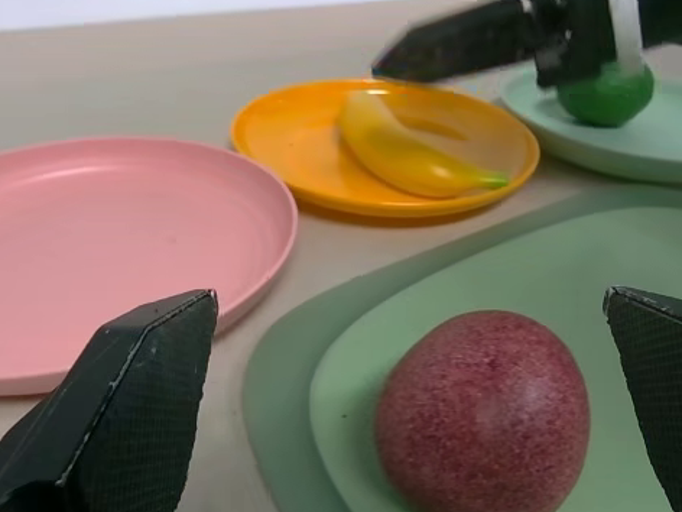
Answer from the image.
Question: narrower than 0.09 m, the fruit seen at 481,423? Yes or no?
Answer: yes

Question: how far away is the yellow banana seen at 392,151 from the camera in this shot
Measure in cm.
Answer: ~33 cm

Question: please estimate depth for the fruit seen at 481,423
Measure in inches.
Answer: ~6 in

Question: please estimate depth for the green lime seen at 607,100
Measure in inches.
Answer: ~16 in

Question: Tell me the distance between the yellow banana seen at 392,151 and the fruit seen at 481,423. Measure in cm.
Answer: ~22 cm

